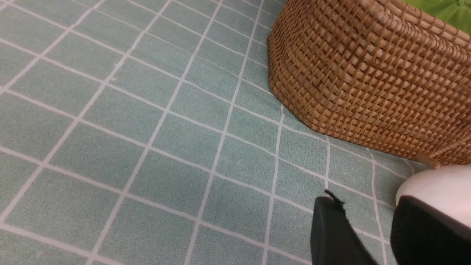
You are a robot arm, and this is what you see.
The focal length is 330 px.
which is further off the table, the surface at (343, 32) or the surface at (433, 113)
surface at (343, 32)
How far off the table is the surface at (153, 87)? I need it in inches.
0.0
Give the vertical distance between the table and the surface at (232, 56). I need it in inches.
0.0
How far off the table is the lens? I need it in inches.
7.3
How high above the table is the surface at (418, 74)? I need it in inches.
3.5
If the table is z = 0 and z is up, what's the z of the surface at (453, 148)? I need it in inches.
1.3
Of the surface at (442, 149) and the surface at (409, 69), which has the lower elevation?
surface at (442, 149)
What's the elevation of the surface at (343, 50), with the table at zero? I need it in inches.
3.0
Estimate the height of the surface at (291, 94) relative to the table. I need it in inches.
0.6
